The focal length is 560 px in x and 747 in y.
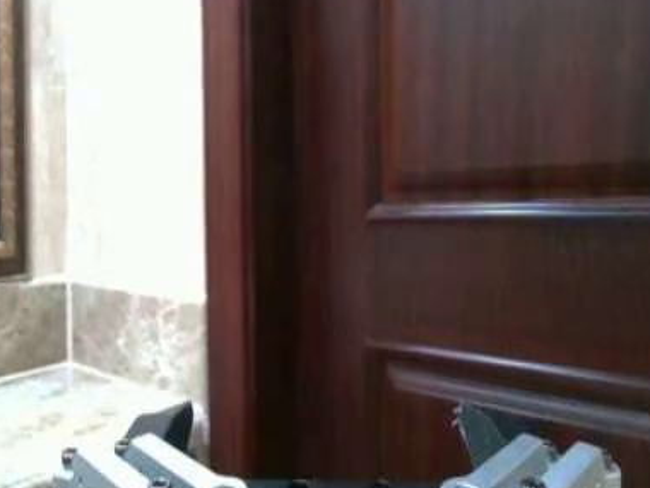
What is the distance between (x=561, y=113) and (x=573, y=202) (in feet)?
0.243

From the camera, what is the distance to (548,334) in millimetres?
634

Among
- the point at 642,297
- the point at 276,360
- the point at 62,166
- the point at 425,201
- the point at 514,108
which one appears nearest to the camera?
the point at 642,297

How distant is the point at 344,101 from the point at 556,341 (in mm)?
356

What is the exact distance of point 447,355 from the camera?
27.70 inches

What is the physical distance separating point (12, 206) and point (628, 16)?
2.923ft

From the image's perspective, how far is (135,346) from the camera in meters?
0.870

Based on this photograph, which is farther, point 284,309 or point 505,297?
point 284,309

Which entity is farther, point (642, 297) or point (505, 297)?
point (505, 297)

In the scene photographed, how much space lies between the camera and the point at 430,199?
71.1cm

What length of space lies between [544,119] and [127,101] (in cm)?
63.6

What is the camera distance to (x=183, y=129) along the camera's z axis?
0.825 m

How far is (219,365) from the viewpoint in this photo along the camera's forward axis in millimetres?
766

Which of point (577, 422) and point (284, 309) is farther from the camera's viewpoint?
point (284, 309)

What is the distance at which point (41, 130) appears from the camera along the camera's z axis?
3.139 feet

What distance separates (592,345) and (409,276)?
0.219m

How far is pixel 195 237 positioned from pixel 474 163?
15.72 inches

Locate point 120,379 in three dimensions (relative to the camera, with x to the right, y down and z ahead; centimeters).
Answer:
(-33.5, 16.4, 89.1)

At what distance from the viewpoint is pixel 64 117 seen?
39.02 inches

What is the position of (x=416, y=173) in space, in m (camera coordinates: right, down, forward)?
(0.116, -0.069, 0.720)

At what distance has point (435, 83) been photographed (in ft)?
2.301

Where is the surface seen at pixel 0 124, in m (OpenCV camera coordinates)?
(-0.529, -0.147, 0.874)

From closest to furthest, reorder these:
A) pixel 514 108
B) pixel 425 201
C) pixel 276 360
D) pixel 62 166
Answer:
pixel 514 108 → pixel 425 201 → pixel 276 360 → pixel 62 166
